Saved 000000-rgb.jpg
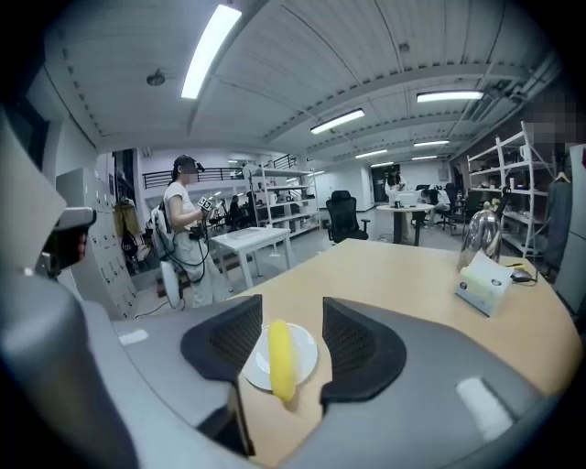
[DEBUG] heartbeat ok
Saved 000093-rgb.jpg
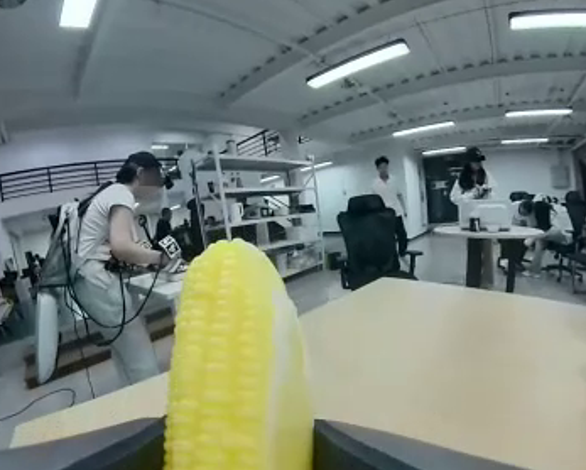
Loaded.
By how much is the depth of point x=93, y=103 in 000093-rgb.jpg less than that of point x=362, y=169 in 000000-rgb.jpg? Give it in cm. 242
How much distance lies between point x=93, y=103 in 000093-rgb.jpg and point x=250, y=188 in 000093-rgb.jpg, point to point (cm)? 219
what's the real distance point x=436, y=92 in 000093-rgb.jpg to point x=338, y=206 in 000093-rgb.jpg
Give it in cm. 296
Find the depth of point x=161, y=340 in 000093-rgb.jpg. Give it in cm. 206
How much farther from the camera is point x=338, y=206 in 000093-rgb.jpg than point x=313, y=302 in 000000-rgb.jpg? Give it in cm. 553
